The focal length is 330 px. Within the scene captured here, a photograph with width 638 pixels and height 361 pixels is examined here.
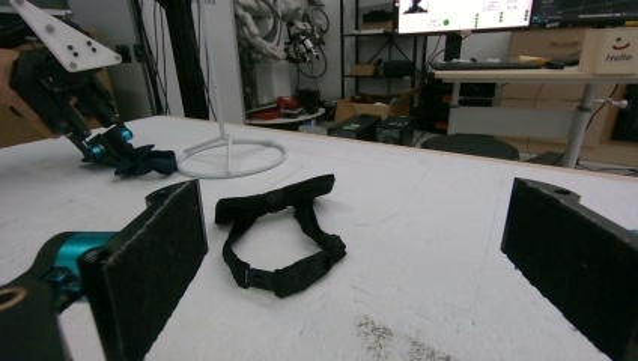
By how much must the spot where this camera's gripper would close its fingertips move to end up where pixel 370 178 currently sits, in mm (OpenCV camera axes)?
(45, -8, 231)

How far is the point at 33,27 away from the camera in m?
0.30

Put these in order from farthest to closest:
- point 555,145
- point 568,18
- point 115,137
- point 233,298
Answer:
point 555,145 > point 568,18 > point 115,137 > point 233,298

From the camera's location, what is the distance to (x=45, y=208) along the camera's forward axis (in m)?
0.30

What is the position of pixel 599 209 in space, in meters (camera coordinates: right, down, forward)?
(0.229, 0.025, 0.265)

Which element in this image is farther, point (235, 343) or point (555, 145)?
point (555, 145)

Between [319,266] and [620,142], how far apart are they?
2.50 meters

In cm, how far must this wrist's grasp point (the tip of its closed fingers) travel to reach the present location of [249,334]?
9.9

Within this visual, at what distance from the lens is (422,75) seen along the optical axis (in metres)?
2.82

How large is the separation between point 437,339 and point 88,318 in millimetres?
185

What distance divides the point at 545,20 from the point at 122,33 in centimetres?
225.9

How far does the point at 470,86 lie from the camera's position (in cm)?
233.8

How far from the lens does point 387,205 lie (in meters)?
0.29

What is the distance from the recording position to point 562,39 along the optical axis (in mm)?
1903

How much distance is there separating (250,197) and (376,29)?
3077mm

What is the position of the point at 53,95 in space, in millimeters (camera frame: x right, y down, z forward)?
(-284, -90, 346)

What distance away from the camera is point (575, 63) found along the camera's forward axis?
4.323 feet

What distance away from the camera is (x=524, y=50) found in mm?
2009

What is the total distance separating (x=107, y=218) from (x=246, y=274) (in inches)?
6.64

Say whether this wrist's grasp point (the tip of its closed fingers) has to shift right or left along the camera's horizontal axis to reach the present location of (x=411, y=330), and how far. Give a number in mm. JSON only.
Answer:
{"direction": "right", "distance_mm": 37}

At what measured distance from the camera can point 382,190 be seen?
12.37 inches

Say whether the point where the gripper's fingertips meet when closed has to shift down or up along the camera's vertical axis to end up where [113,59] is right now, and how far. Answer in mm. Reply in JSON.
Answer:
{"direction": "up", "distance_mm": 138}

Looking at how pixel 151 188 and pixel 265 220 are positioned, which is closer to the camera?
pixel 265 220

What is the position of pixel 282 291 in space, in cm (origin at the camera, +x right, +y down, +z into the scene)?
(-2.1, 6.3, 18.4)

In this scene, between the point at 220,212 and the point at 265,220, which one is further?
the point at 265,220

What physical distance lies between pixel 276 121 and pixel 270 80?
0.46 m

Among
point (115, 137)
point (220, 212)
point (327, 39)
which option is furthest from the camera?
point (327, 39)
